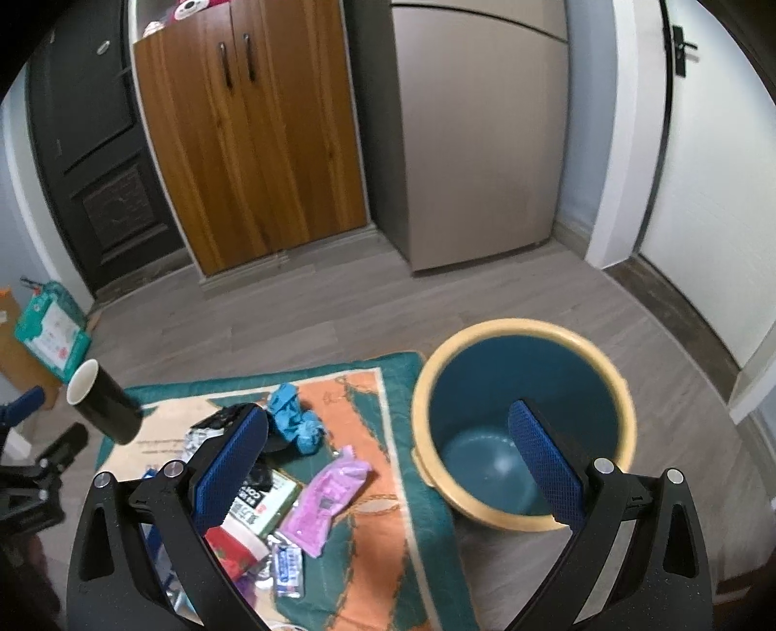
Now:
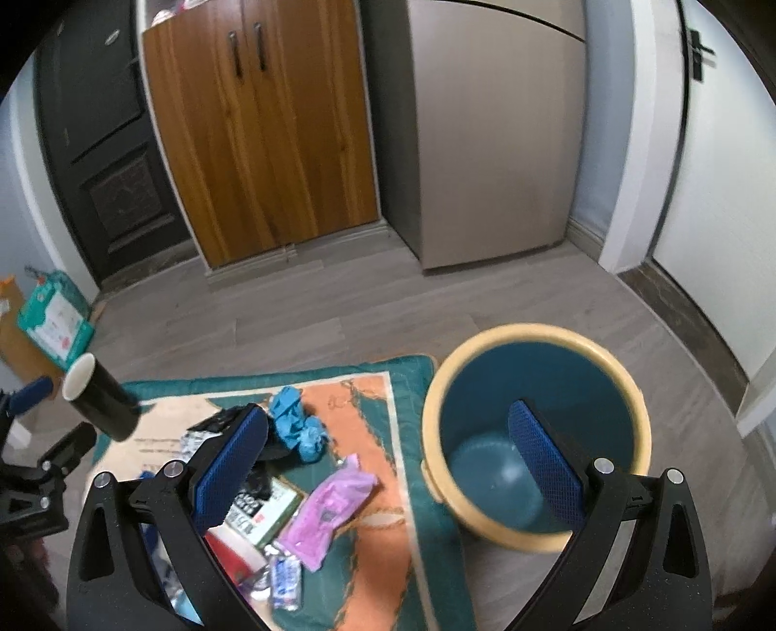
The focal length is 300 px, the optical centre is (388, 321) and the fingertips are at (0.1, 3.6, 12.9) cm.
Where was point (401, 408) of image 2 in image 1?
[392, 401]
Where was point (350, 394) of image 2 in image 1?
[344, 390]
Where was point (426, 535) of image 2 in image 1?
[420, 519]
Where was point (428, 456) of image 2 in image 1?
[418, 444]
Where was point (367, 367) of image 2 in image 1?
[360, 364]
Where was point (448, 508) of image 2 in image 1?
[440, 492]
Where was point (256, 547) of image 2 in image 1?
[259, 537]
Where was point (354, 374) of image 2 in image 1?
[347, 371]
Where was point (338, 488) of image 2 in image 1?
[335, 476]
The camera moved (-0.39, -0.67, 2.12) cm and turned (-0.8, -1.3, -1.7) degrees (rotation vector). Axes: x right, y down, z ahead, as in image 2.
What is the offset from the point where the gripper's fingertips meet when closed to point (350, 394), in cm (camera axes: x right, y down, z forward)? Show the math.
Same point in image 1: (344, 390)
Lens distortion: small
Corrected for the turn = (344, 390) rotated by (0.8, 1.3, 1.7) degrees = (349, 384)
Shift in y = 384 - 394 = -10 px
Pixels from centre = 384 - 321 = 63 px
Depth = (focal length * move down - pixels from centre * move ahead) / shift = (300 * (-0.67) - 63 * 2.12) / (-10) = (-201 - 133.56) / (-10) = -334.56 / (-10) = 33.5 cm
Right of the camera ≈ -4.3 cm
Down from the camera ≈ 8.5 cm
From the fingertips = (right, down, depth) - fingertips = (-4.3, 8.5, 33.5) - (0.1, 3.6, 12.9) = (-4.4, 4.9, 20.6) cm
Would closing now pinch that exact spot? no
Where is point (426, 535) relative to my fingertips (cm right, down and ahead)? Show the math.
Same point in image 1: (420, 519)
Lens distortion: too large to triangulate
Depth by eye ≈ 21.2 cm
Right of the camera ≈ 3.3 cm
Down from the camera ≈ 18.8 cm
From the fingertips = (right, down, depth) - fingertips = (3.3, 18.8, 21.2) - (0.1, 3.6, 12.9) = (3.2, 15.2, 8.3) cm
Would closing now pinch that exact spot? no
